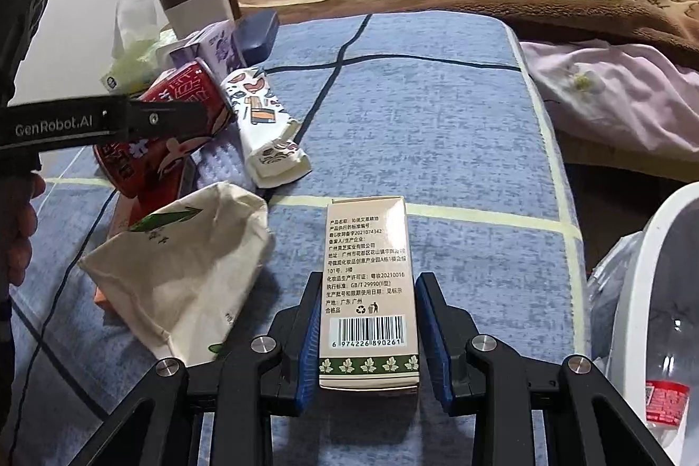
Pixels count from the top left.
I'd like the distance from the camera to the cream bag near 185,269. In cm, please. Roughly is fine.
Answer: about 13 cm
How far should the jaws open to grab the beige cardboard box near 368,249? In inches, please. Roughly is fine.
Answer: about 1 in
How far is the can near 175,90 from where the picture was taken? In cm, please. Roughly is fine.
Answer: about 15 cm
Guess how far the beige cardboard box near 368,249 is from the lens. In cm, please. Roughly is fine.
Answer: about 11 cm
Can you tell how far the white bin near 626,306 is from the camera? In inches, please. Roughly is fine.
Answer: about 4 in
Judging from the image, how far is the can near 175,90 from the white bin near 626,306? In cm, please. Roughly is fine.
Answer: about 24 cm
